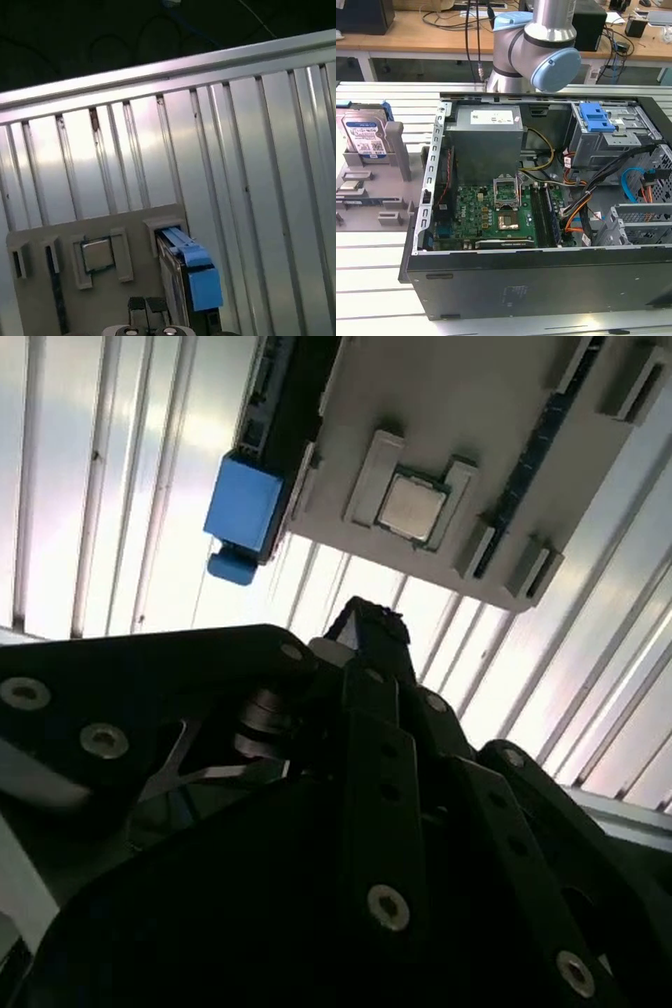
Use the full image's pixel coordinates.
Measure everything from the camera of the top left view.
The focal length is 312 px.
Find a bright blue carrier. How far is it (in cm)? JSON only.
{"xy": [197, 274], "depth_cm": 20.7}
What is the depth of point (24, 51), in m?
1.164
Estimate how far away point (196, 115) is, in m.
0.371
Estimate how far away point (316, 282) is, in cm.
37.4
